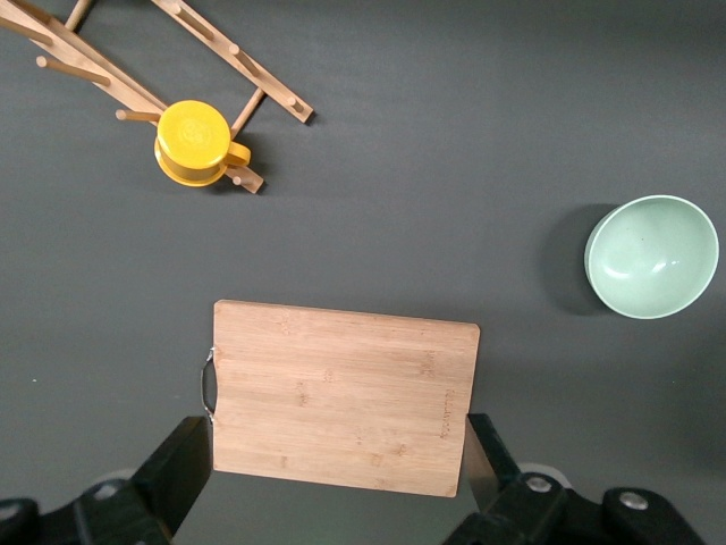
Q: Which way, and how far, should the hand shift sideways to be centered on the wooden cutting board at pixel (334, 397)?
A. 3.2 centimeters left
B. 3.2 centimeters right
A: A.
Q: tcp to the wooden cutting board along the approach axis, how far
A. 83.6 centimeters
B. 179.7 centimeters
C. 386.2 centimeters
D. 38.9 centimeters
A: D.
